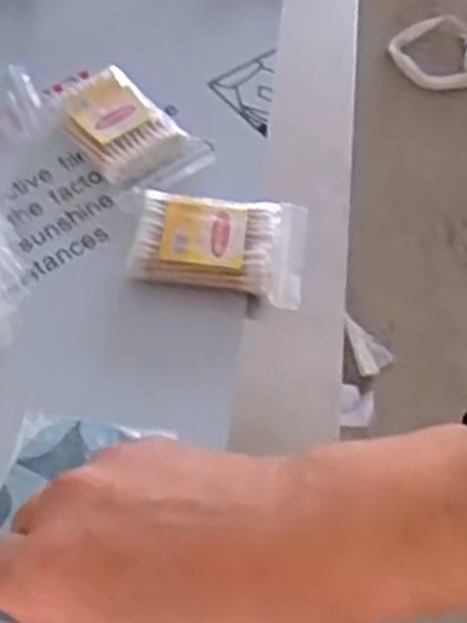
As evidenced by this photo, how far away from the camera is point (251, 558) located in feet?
0.908

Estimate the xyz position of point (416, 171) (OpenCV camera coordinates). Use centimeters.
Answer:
(22.6, -17.5, 115.4)

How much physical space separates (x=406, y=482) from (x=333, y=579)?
3.4 cm

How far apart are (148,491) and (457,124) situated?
1044mm

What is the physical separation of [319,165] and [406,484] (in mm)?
305

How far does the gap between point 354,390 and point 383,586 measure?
72.3 cm

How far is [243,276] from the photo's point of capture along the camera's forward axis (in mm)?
479

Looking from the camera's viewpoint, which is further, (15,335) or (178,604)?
(15,335)

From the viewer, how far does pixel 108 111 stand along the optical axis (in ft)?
1.750

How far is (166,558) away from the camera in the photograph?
27.6 cm

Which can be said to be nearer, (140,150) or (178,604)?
(178,604)

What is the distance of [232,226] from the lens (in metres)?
0.488

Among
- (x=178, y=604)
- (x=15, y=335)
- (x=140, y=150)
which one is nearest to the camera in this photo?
(x=178, y=604)

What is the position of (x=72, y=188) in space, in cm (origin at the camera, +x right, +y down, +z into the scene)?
(-9.3, -7.1, 52.3)

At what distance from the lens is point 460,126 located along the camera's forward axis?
1233 mm

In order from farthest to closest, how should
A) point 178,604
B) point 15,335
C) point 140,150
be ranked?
point 140,150, point 15,335, point 178,604

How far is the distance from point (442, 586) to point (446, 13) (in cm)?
119.6

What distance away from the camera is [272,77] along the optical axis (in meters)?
0.588

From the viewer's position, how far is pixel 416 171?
1.154m

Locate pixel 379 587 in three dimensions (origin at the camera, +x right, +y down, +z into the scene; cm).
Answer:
(3.9, 7.5, 27.5)

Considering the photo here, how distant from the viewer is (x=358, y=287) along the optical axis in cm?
106.7

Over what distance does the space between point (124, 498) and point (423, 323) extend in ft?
2.668
